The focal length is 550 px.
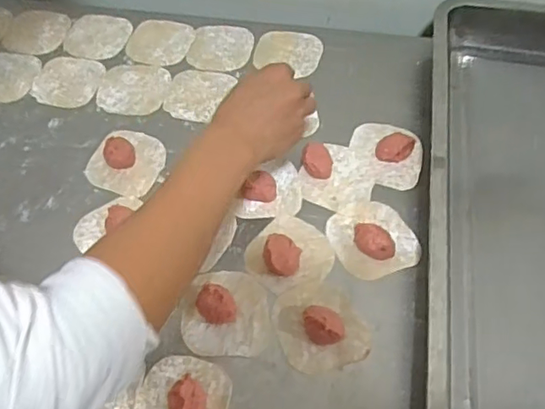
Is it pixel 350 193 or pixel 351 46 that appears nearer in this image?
pixel 350 193

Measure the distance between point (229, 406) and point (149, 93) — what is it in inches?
14.55

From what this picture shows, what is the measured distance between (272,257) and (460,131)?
10.36 inches

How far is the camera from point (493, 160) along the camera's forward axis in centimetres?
61.3

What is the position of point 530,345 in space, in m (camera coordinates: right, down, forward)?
(0.228, 0.125, 0.506)

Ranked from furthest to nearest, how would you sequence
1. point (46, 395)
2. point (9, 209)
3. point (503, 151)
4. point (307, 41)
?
point (307, 41)
point (503, 151)
point (9, 209)
point (46, 395)

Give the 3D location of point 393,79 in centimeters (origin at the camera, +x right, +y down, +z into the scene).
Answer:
(14.6, -15.1, 68.2)

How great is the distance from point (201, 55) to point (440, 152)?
0.313 metres

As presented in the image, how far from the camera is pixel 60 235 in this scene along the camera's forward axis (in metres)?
0.545

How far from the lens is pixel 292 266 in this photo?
0.520 meters

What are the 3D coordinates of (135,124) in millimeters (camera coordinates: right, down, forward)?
(-157, -91, 624)

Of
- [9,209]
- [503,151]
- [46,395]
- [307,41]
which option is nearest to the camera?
[46,395]

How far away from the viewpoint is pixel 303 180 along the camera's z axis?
0.587m

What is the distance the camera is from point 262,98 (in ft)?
1.550

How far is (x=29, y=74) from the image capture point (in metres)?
0.654

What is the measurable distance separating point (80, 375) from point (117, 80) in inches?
17.44

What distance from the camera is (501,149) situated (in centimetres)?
62.0

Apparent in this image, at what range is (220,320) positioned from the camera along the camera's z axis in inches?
19.49

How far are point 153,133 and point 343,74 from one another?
0.246m

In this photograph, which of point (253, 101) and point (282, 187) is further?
point (282, 187)

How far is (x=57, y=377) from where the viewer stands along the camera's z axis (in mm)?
277

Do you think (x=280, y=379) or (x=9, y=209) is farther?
(x=9, y=209)

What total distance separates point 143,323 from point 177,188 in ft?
0.362
